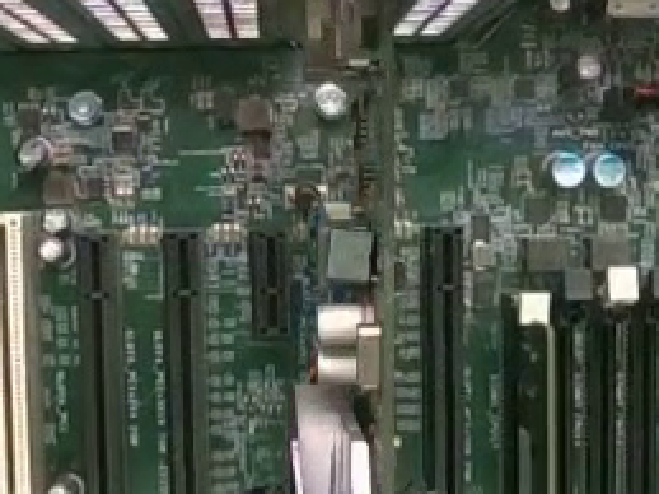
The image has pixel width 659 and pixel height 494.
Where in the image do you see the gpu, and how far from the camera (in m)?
(337,451), 0.148 m

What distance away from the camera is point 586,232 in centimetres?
24.4

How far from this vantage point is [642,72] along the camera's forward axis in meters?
0.243

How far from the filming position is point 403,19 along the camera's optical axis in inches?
8.16

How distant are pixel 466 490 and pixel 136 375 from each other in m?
0.085

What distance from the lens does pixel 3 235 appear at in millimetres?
226

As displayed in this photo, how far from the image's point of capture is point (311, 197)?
23.9 cm

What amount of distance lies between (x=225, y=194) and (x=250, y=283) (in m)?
0.022

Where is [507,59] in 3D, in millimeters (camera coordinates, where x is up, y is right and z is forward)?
(45, 42, 241)

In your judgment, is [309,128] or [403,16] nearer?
[403,16]

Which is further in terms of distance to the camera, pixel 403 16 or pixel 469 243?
pixel 469 243

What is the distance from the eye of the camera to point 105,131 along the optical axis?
0.237m

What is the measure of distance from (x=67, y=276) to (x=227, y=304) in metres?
0.039

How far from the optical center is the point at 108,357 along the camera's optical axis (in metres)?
0.238

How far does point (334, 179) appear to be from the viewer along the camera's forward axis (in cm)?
24.1

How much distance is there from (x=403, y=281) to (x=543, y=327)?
0.036 metres

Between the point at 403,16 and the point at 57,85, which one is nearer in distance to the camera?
the point at 403,16

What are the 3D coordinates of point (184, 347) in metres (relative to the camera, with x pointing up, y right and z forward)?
(-0.024, -0.035, 0.240)
